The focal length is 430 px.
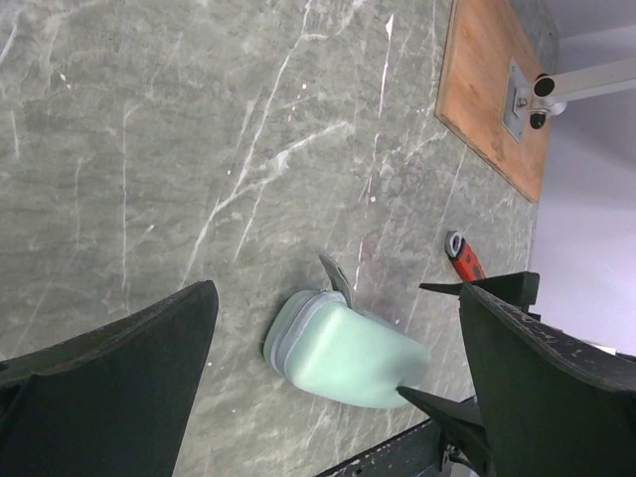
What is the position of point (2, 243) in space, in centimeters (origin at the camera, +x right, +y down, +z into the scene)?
(-13.9, 0.2, 20.0)

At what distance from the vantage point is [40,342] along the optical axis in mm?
215

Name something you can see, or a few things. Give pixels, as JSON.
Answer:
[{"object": "case", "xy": [338, 288]}]

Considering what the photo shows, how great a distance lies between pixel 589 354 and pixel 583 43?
96.8 cm

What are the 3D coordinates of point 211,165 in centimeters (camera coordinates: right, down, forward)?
(-6.6, -4.6, 27.4)

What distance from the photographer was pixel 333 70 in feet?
1.141

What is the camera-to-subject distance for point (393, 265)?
0.444m

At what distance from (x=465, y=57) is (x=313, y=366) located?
15.89 inches

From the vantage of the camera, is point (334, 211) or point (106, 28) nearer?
point (106, 28)

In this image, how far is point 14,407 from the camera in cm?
6.5

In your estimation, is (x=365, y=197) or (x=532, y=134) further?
(x=532, y=134)

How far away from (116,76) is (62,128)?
0.129 feet

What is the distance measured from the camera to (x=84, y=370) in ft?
0.264

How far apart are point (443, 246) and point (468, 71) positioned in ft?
0.710

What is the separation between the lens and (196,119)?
0.263 meters

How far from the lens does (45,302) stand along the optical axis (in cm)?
21.5

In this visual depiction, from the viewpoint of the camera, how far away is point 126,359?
0.095 meters

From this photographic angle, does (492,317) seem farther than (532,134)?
No
